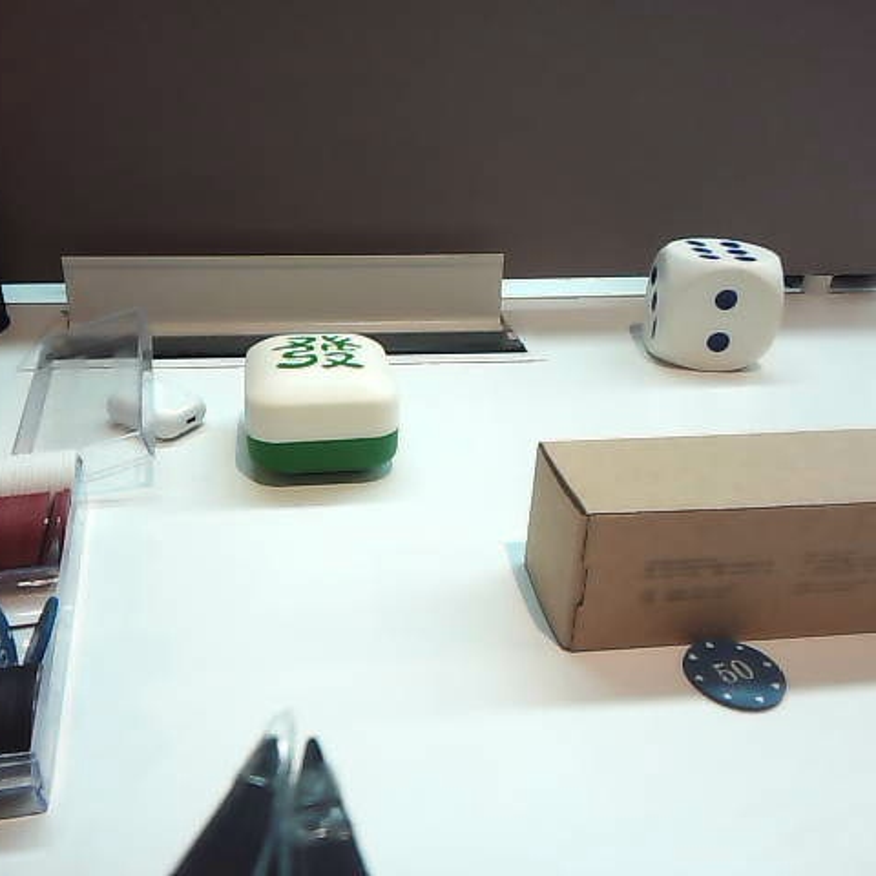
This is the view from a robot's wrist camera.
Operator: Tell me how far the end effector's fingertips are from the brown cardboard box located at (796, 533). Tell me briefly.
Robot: 29.8cm, roughly.
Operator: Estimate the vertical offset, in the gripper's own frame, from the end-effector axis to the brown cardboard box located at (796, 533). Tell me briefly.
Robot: It's 11.4cm down in the gripper's frame.
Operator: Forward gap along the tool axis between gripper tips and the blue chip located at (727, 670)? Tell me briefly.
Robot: Around 18.5cm forward.
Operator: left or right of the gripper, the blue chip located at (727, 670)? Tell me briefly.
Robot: It's right for the blue chip located at (727, 670).
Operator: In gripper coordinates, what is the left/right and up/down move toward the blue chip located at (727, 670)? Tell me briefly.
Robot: The gripper should go 15.2cm right and 16.4cm down.
